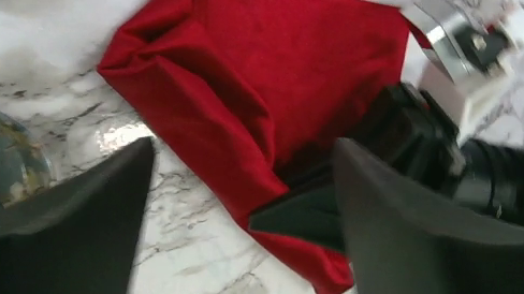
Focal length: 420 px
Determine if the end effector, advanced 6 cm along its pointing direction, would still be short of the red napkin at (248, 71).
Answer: yep
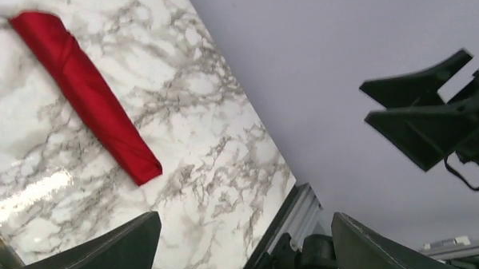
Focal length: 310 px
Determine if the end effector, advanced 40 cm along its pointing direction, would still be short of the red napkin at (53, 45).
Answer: nope
